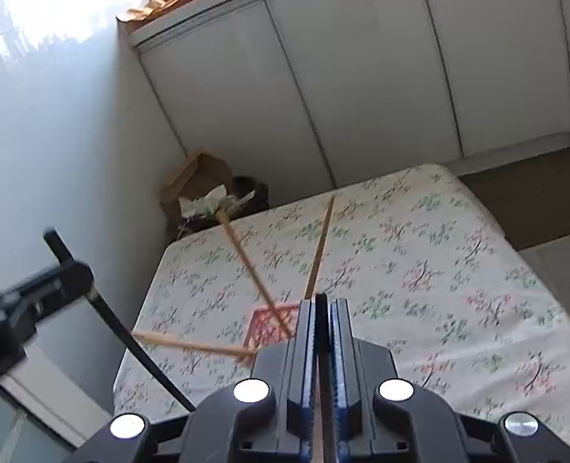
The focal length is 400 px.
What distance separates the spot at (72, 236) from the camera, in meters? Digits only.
0.688
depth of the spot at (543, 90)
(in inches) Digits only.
36.6
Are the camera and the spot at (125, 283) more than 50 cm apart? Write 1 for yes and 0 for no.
1
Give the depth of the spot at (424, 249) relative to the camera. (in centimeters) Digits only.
54.1
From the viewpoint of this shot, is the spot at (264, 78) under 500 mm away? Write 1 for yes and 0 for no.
0
